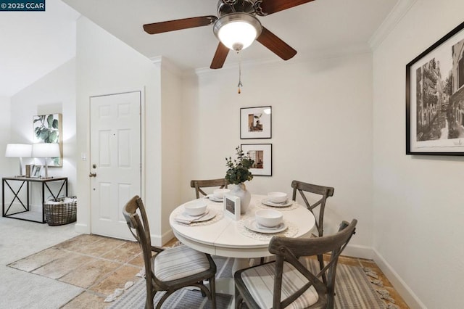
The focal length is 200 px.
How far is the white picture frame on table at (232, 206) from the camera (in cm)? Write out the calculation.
Opposite edges: (231, 194), (231, 219)
Real size ≈ 18.4 cm
Apparent size = 219 − 194 = 25 px
Depth = focal length × real size ÷ apparent size = 200 × 18.4 ÷ 25 = 147.2 cm
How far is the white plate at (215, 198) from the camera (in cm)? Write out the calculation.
Opposite edges: (207, 196), (223, 200)
Real size ≈ 16.3 cm
Apparent size = √((223 − 207)² + (200 − 196)²) = 16 px
Depth = focal length × real size ÷ apparent size = 200 × 16.3 ÷ 16 = 203.8 cm
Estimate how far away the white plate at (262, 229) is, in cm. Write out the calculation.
Opposite edges: (244, 224), (287, 229)
Real size ≈ 27.0 cm
Apparent size = √((287 − 244)² + (229 − 224)²) = 43 px
Depth = focal length × real size ÷ apparent size = 200 × 27.0 ÷ 43 = 125.6 cm
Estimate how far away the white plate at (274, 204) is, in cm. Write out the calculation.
Opposite edges: (261, 203), (292, 204)
Real size ≈ 28.4 cm
Apparent size = √((292 − 261)² + (204 − 203)²) = 31 px
Depth = focal length × real size ÷ apparent size = 200 × 28.4 ÷ 31 = 183.2 cm
